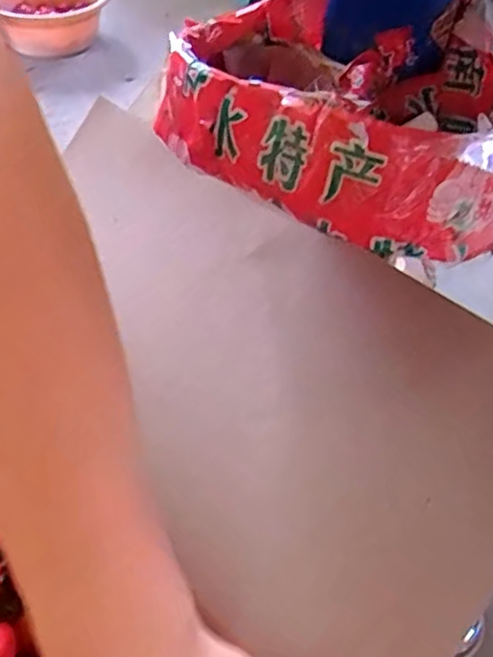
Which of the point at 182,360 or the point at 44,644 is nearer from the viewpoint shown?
the point at 44,644

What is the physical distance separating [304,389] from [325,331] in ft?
0.104

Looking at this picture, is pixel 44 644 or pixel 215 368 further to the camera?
pixel 215 368

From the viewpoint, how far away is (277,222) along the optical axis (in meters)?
0.337

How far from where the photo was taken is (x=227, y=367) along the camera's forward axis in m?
0.345

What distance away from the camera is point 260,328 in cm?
34.0

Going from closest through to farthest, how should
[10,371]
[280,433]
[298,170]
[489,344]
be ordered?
[10,371] < [298,170] < [489,344] < [280,433]

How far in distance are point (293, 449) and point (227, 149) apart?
0.518 ft

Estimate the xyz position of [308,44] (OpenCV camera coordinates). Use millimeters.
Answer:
(29, -133, 294)

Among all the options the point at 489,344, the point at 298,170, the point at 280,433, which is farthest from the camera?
the point at 280,433

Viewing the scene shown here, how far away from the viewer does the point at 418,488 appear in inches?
11.61

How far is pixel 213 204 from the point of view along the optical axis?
0.368m

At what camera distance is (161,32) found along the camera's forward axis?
168.4 cm

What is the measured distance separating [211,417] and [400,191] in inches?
6.89

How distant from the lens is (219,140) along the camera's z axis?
0.242 metres

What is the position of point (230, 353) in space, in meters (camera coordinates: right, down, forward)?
(-0.009, 0.014, 0.346)

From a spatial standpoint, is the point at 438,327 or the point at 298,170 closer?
the point at 298,170

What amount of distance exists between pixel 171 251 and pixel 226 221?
39 mm

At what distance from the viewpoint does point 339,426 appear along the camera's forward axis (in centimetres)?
31.6

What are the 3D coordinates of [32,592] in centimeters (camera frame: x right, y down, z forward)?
(-7.1, 8.8, 21.8)

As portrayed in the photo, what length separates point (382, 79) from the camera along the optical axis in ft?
0.891

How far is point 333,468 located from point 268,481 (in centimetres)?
3.6

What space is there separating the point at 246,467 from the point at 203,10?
1601 millimetres
